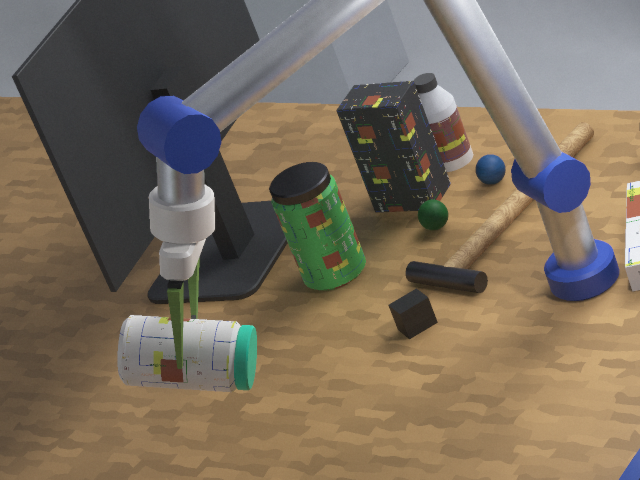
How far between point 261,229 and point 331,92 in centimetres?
188.9

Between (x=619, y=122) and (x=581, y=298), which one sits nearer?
(x=581, y=298)

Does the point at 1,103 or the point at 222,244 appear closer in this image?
the point at 222,244

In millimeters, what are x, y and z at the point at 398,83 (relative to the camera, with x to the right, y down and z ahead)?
(102, -203, 3046)

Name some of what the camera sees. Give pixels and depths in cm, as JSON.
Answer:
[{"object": "hammer", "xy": [486, 234], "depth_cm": 294.5}, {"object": "block", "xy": [413, 313], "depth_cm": 283.4}]

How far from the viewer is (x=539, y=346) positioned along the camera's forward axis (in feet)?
8.99

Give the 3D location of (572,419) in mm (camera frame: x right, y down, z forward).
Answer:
(280, 199, 2604)

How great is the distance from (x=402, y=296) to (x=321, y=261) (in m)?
0.15

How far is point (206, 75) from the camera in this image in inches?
123.19

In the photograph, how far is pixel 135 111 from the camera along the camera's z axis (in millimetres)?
2972

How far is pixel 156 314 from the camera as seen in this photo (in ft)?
10.15

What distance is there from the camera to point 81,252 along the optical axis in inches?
130.12

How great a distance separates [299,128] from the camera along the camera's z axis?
11.146 feet

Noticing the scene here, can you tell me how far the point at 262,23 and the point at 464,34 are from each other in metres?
2.44

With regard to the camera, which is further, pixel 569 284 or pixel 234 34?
pixel 234 34

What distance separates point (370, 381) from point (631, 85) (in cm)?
209.6

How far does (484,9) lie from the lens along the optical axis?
5.26 m

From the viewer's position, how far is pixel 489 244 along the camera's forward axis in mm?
2948
